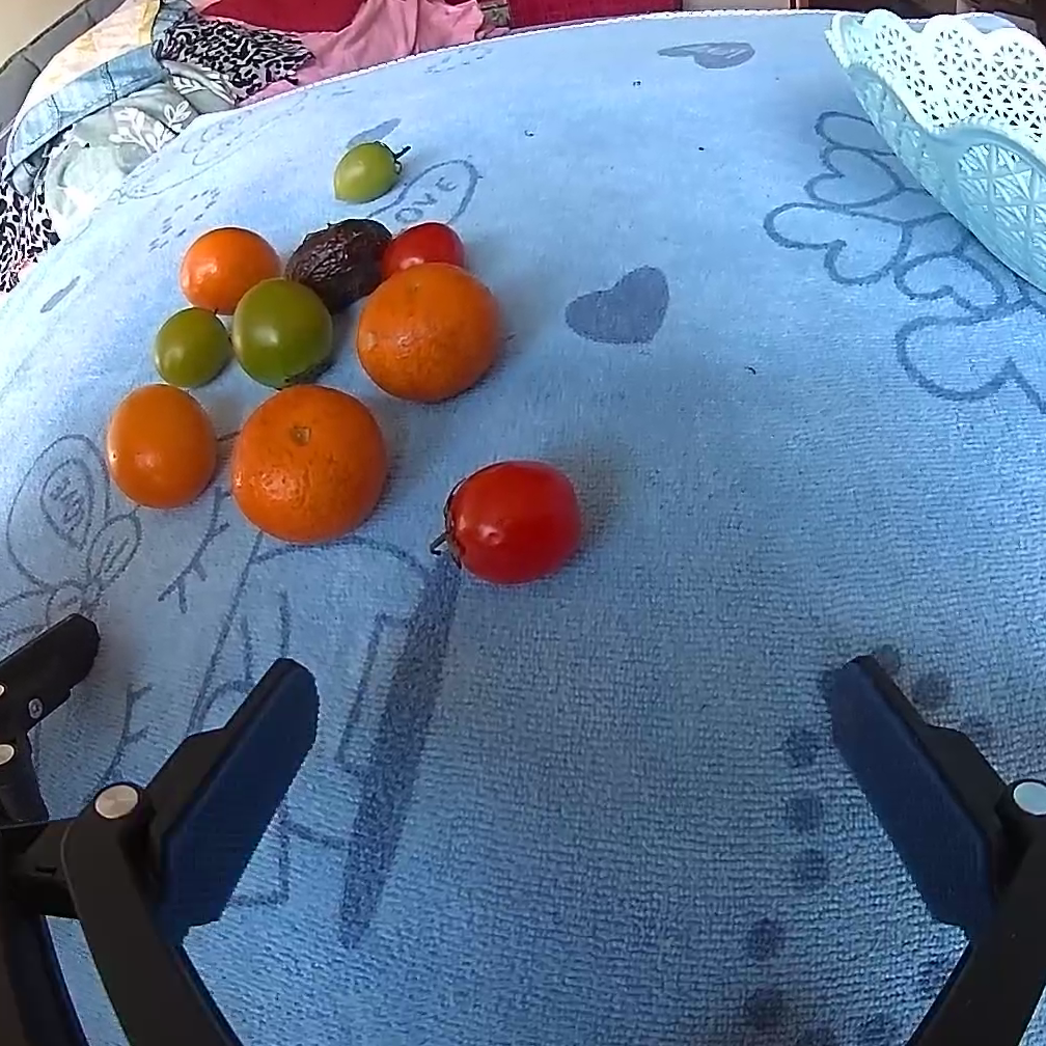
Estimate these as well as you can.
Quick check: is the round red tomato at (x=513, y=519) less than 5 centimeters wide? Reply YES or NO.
YES.

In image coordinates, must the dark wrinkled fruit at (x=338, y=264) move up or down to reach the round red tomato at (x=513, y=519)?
Down.

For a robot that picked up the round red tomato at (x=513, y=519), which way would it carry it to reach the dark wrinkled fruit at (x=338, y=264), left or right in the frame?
Left.

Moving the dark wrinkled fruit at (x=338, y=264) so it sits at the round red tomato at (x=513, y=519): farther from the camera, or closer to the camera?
Closer.

